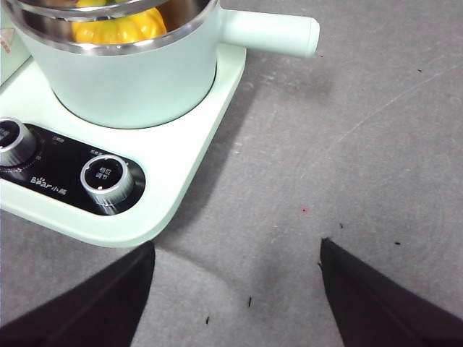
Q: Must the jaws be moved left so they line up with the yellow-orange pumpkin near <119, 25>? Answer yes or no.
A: Yes
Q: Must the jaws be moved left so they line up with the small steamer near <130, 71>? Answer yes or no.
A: Yes
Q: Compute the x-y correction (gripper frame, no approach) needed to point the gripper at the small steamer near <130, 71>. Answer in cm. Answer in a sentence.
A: Aligning the claw with the small steamer near <130, 71> in the tool frame takes 7.4 centimeters to the left and 5.5 centimeters up.
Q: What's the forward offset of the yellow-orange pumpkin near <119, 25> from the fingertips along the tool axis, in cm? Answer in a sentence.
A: The approach depth from the fingertips to the yellow-orange pumpkin near <119, 25> is about 19.0 centimeters.
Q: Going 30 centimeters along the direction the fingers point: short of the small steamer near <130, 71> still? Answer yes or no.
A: No
